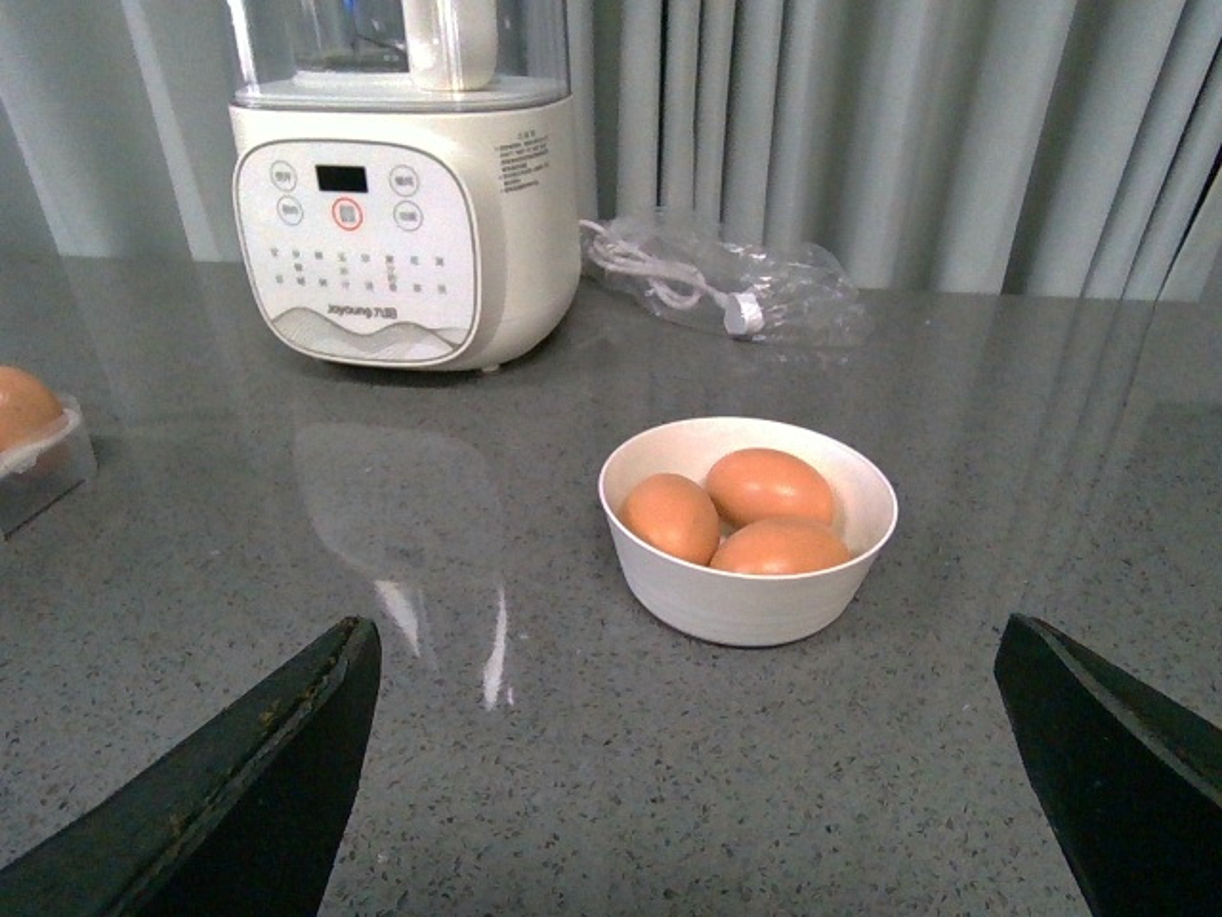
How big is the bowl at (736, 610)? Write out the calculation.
Actual span ≈ 10.7 cm
Opposite edges: (611, 532), (892, 532)
Apparent span = 892 - 611 = 281 px
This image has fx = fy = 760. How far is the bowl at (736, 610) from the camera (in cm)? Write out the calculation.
Depth = focal length * actual span / apparent span = 760 * 10.7 / 281 = 28.9 cm
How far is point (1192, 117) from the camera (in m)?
0.591
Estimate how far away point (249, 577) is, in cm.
33.1
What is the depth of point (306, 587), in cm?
32.4
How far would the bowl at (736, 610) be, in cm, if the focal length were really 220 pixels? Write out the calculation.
Depth = focal length * actual span / apparent span = 220 * 10.7 / 281 = 8.4 cm
